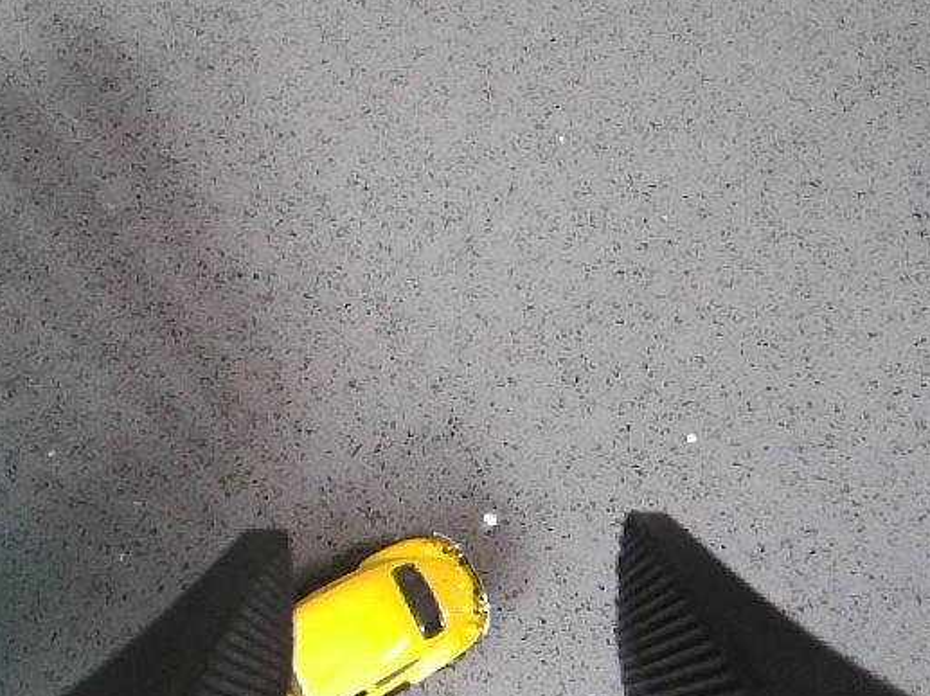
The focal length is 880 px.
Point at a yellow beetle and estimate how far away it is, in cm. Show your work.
Position in the image: (393, 623)
Edge pixels: (324, 589), (387, 693)
Size in the image = sqrt((387 - 324)**2 + (693 - 589)**2) = 122 px
Real size ~ 4.2 cm
Distance = focal length * real size / size in the image = 880 * 4.2 / 122 = 30.3 cm
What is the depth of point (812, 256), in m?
0.392
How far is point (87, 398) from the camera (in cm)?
37.9
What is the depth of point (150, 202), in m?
0.410
